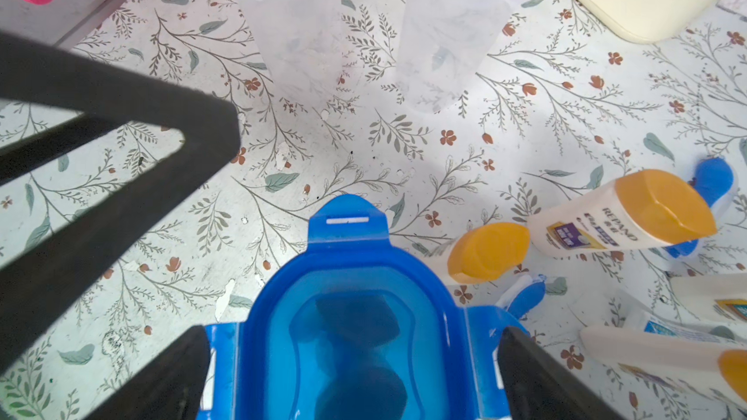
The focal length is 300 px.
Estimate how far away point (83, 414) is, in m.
0.225
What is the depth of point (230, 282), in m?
0.254
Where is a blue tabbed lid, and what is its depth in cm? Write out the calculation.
Position in the image: (347, 247)
Edge pixels: (246, 320), (465, 320)
Apparent span = 465 - 246 = 219 px
Physical span ≈ 8.1 cm
Depth = focal length * physical span / apparent span = 300 * 8.1 / 219 = 11.1 cm
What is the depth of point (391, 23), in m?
0.341
